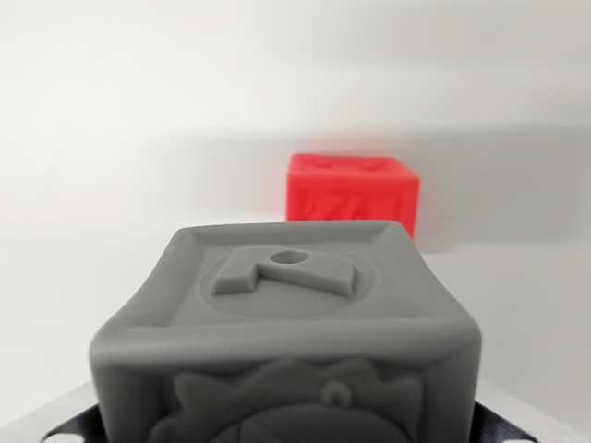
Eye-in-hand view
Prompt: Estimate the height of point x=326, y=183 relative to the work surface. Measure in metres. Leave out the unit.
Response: 0.051

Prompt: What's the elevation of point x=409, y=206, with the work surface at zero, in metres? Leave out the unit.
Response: 0.051

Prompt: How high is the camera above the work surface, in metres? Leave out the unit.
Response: 0.236

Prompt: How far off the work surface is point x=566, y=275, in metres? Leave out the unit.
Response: 0.000

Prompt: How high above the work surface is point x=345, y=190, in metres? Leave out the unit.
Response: 0.050

